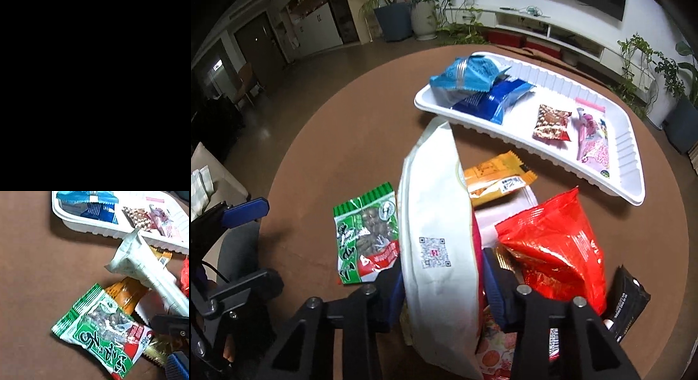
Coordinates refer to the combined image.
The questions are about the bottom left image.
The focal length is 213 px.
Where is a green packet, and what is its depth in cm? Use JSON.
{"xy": [102, 334], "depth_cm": 20.6}
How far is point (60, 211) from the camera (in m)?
0.281
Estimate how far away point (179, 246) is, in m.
0.333
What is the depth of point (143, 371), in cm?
20.5
